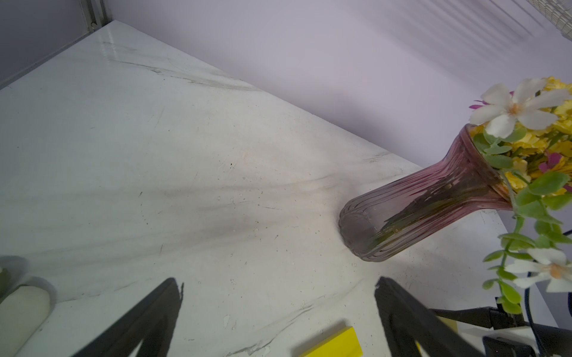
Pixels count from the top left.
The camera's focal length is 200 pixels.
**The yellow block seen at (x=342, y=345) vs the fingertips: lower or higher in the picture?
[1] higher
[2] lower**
[2] lower

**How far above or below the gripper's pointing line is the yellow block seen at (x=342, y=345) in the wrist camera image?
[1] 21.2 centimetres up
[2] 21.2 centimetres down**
[2] 21.2 centimetres down

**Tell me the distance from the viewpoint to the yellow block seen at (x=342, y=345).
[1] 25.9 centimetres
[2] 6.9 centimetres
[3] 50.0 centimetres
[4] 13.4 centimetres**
[1] 25.9 centimetres

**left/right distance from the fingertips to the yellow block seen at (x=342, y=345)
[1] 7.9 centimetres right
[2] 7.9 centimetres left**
[1] 7.9 centimetres right

